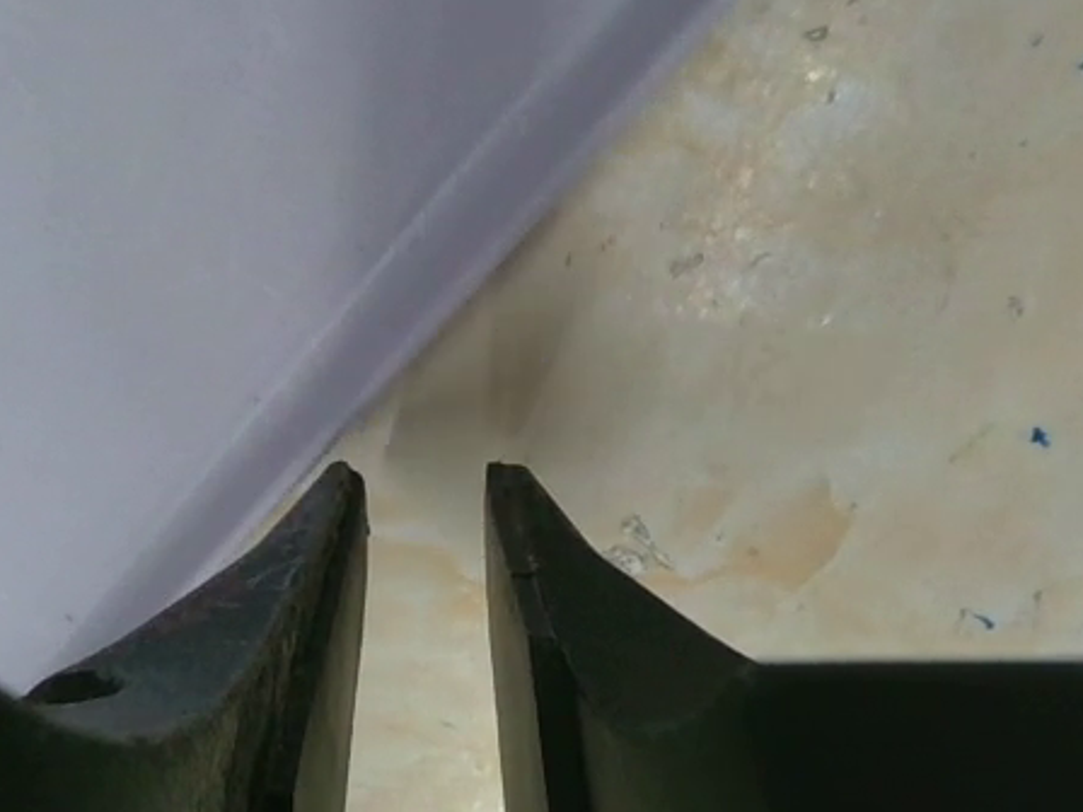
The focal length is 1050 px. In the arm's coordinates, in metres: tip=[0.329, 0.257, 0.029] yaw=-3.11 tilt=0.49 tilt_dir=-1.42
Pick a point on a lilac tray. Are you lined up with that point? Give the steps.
Lilac tray: pixel (37, 112)
Spot straight below the gripper: (435, 447)
Error right in the picture ~ -0.052 m
Error up in the picture ~ 0.050 m
Picture right, in the arm's axes = (cos(yaw), sin(yaw)) = (cos(-3.11), sin(-3.11)) = (-1.000, -0.032)
Picture up, in the arm's axes = (-sin(yaw), cos(yaw)) = (0.032, -1.000)
Move = error right * picture right + error up * picture up = -0.052 * (-1.000, -0.032) + 0.050 * (0.032, -1.000) = (0.054, -0.048) m
Target = tip + move = (0.329, 0.257) + (0.054, -0.048) = (0.383, 0.209) m
Length of the move = sqrt(0.054**2 + (-0.048)**2) = 0.072 m
Lined up (within 0.02 m)? 0.072 >= 0.02, so no
